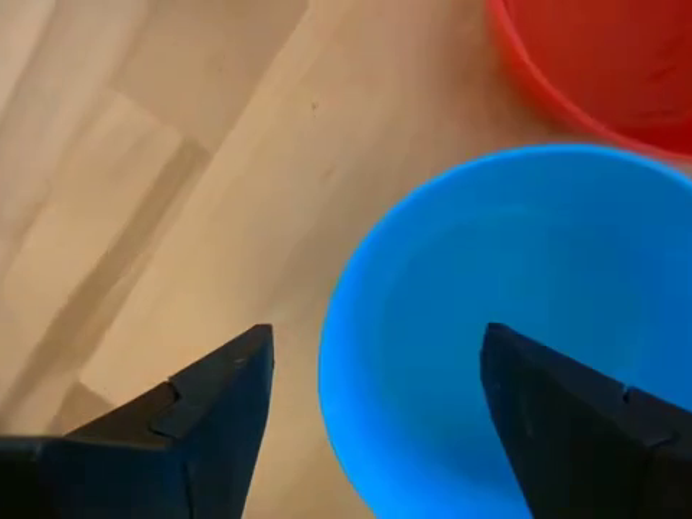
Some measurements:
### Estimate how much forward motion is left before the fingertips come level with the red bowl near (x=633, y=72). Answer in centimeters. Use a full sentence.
Looking down the gripper's axis, the fingertips are behind the red bowl near (x=633, y=72) by 6.9 cm.

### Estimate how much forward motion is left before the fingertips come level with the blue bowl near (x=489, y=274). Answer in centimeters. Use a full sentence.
Looking down the gripper's axis, the fingertips are behind the blue bowl near (x=489, y=274) by 5.3 cm.

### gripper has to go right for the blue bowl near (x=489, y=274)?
Yes.

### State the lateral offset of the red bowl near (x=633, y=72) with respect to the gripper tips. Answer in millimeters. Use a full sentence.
I need to move sideways to line up with the red bowl near (x=633, y=72), and the move is 93 mm to the right.

